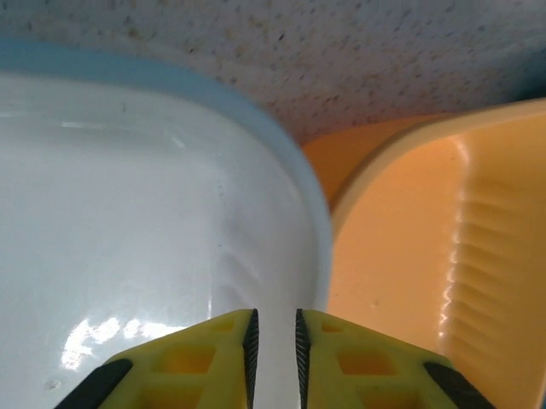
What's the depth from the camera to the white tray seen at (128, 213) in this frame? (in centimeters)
12.7 cm
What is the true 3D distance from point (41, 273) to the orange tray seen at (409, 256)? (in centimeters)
19.2 cm
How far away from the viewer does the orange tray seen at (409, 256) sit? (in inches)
8.2 in
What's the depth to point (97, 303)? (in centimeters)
13.3 cm
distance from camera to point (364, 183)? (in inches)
3.6 in
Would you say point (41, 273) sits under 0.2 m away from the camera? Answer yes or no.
yes
